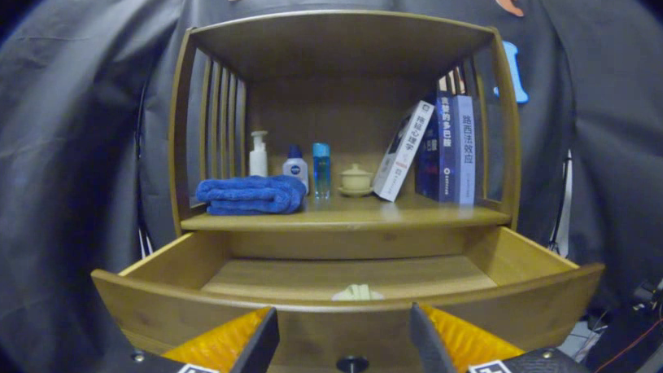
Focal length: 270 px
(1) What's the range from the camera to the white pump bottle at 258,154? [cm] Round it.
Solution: About 63 centimetres.
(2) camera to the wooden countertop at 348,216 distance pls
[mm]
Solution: About 411 millimetres.
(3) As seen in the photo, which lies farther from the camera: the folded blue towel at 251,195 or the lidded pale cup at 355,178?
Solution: The lidded pale cup.
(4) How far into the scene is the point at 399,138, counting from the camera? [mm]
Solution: About 593 millimetres.
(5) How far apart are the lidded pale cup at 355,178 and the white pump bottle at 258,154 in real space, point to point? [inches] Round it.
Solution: About 10 inches.
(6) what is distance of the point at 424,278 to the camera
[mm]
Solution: About 401 millimetres.
